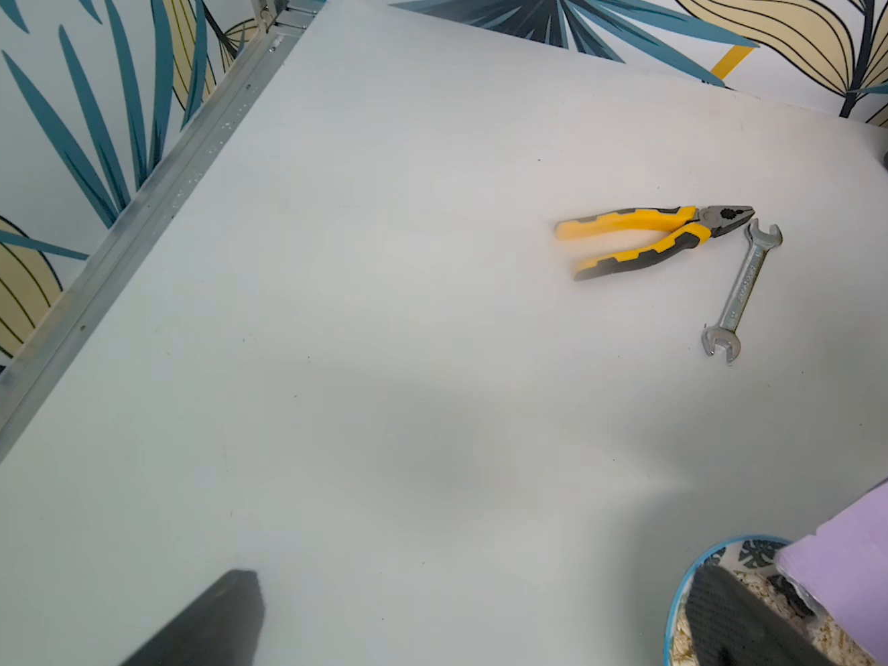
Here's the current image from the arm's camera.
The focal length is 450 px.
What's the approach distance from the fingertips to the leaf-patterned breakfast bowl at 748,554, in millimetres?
Approximately 93 mm

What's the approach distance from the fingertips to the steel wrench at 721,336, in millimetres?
Approximately 235 mm

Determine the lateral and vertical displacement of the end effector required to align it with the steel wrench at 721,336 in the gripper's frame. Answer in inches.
Right: 7.3 in, then down: 2.7 in

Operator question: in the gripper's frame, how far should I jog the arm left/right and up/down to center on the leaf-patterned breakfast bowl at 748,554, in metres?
Right: 0.140 m, then down: 0.111 m

